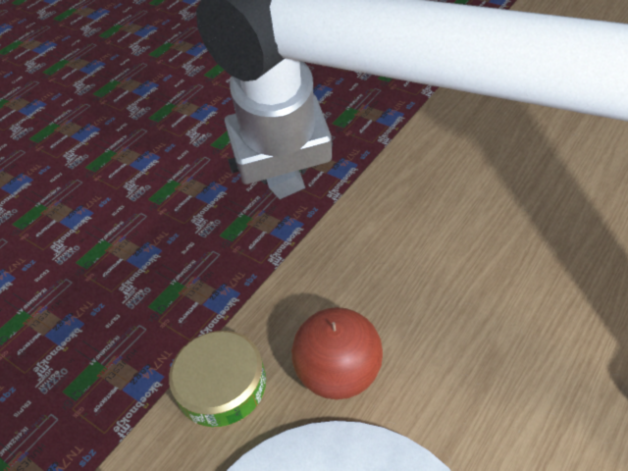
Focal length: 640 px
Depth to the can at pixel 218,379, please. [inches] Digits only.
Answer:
22.5
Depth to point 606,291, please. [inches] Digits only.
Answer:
25.0
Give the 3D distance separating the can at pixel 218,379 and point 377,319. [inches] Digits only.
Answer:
6.7
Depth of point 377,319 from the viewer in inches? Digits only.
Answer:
25.1
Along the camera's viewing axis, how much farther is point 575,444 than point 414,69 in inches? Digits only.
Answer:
5.8
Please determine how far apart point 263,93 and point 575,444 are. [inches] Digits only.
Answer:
15.5
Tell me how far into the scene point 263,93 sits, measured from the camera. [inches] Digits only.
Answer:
20.0
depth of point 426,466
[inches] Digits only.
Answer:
20.6
